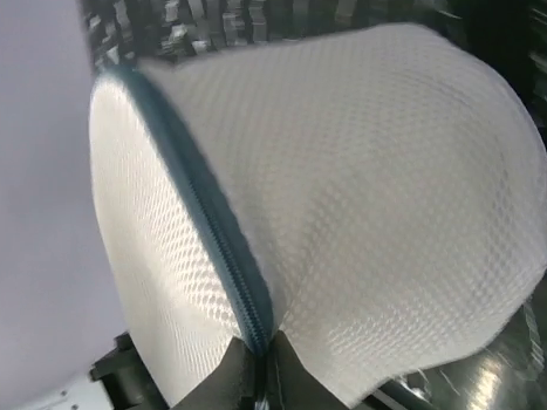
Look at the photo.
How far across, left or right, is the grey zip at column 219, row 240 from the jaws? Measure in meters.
0.011 m left.

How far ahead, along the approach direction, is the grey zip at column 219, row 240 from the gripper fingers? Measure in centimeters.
Approximately 0.5 cm.

